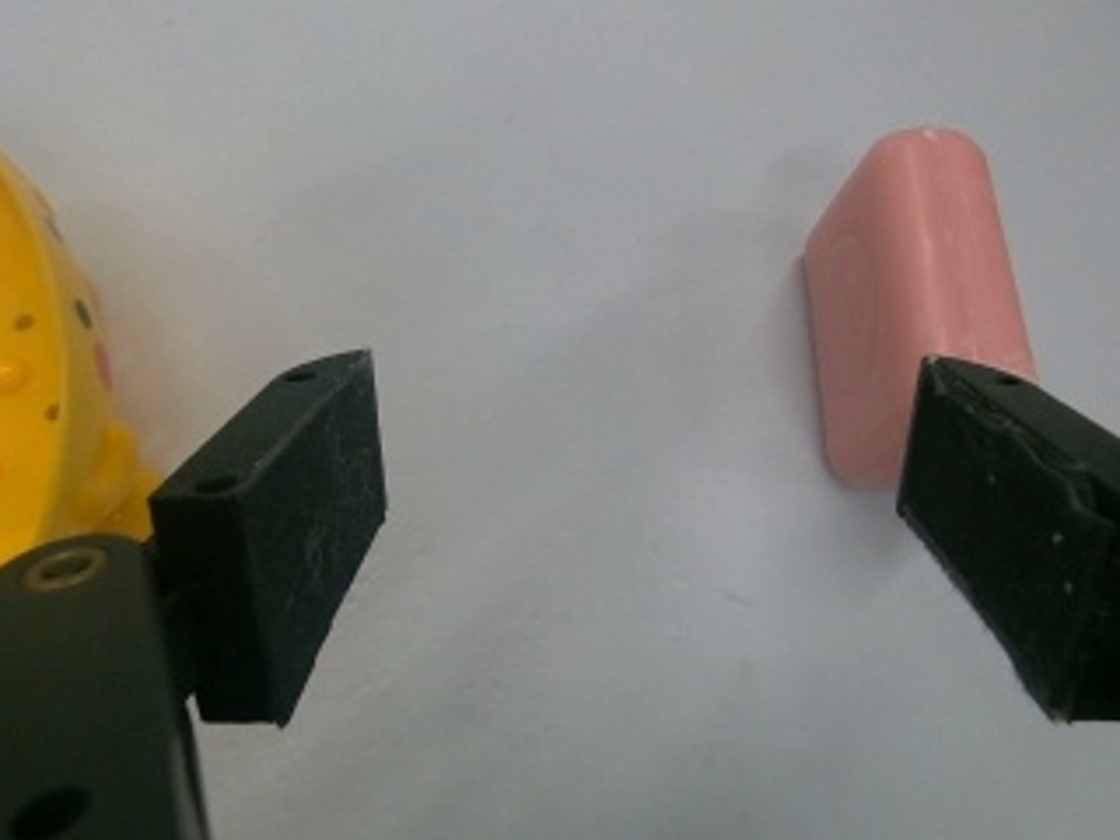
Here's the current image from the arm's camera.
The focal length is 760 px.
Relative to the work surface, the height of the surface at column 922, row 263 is 5.2 cm.
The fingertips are 8.8 cm off the work surface.
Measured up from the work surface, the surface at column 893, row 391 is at 4.2 cm.
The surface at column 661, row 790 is 0.0 cm above the work surface.
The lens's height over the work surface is 18.6 cm.
